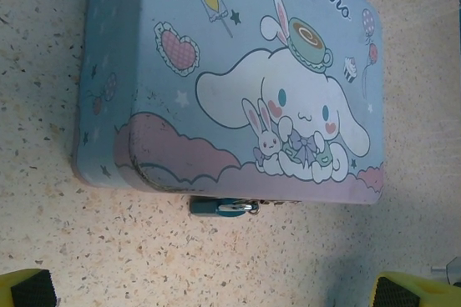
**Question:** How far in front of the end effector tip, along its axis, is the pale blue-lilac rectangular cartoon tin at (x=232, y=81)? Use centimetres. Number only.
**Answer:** 6.5

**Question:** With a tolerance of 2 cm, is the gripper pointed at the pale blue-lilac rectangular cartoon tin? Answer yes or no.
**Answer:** No.

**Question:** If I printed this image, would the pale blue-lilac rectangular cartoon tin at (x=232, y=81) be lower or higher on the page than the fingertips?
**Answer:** Higher.

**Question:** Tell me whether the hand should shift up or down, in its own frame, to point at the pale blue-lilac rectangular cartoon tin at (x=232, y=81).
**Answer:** up

